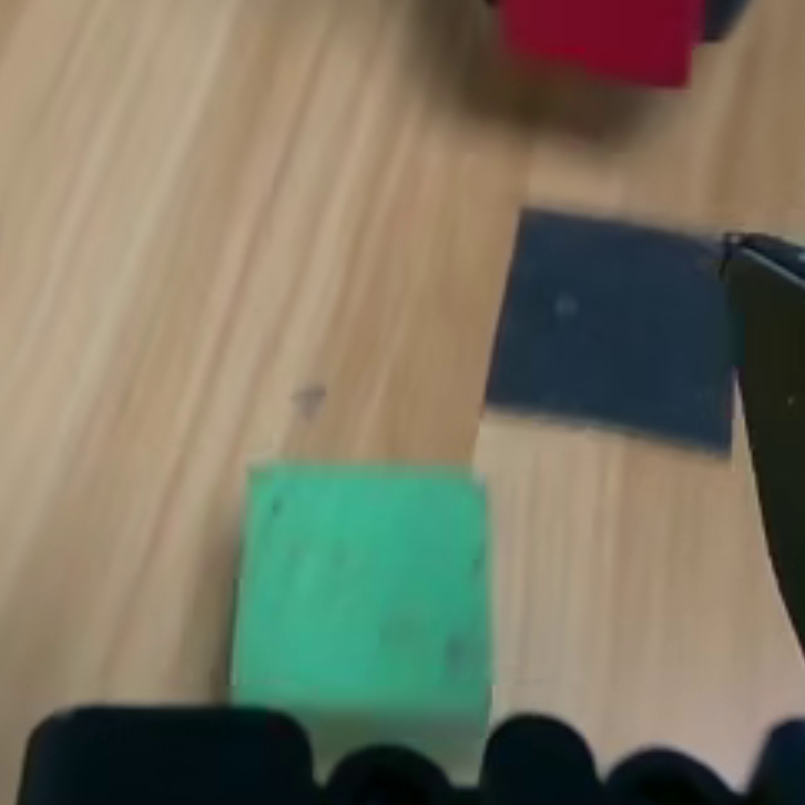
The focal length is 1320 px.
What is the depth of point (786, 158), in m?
0.296
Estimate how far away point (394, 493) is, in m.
0.212
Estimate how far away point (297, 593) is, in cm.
20.4
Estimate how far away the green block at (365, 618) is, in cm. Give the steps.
Actual span ≈ 3.8 cm
Edges: (238, 614), (491, 622)
Apparent span = √((491 - 238)² + (622 - 614)²) = 253 px
Depth = focal length · actual span / apparent span = 1320 · 3.8 / 253 = 19.8 cm
